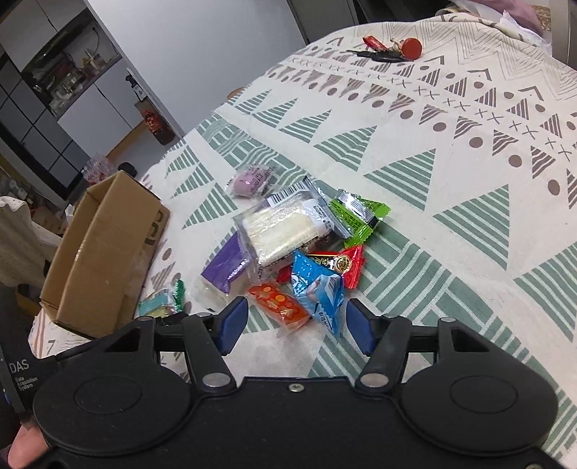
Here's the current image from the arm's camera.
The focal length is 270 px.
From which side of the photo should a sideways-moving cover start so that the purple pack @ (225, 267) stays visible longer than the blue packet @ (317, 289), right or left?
right
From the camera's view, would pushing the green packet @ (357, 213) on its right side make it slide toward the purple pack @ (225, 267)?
yes
